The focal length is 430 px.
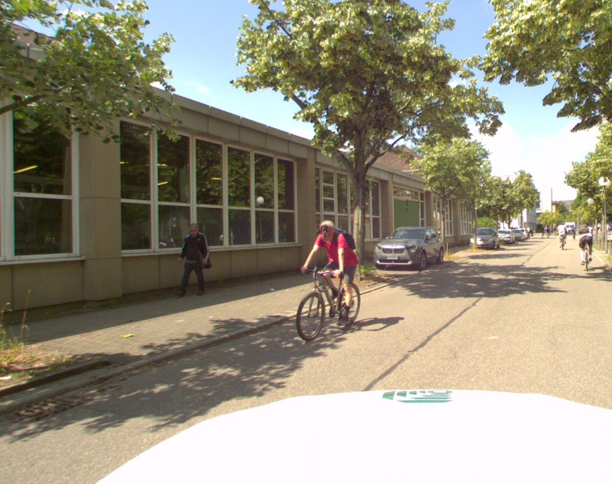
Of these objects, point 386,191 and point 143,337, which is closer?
point 143,337

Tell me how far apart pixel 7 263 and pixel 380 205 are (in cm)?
1668

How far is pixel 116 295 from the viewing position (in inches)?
408

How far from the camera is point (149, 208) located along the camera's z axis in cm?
1170

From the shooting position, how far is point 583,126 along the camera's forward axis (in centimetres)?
1162

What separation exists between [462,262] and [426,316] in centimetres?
1264

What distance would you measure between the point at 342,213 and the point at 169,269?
30.1 ft

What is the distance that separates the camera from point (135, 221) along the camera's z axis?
13367 millimetres

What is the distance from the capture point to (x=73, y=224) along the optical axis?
10245mm

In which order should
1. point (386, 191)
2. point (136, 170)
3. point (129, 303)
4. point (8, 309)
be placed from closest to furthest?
point (8, 309) → point (129, 303) → point (136, 170) → point (386, 191)

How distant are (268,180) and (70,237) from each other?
28.2 ft

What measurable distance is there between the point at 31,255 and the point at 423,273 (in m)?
10.6

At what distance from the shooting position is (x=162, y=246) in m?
12.1

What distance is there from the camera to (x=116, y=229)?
10.4m

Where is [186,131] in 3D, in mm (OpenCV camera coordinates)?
(-2981, -2906, 12515)

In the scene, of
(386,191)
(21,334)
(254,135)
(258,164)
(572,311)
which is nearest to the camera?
(572,311)

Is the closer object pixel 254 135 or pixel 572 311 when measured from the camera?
pixel 572 311

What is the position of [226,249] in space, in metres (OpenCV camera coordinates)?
(-2.11, 0.18, 13.48)

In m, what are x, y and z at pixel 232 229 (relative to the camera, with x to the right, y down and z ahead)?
(-2.20, -0.42, 15.30)

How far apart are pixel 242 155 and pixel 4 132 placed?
716cm

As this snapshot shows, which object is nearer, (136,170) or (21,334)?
(21,334)

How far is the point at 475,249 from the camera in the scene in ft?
91.3

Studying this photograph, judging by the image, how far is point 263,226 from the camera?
17770mm
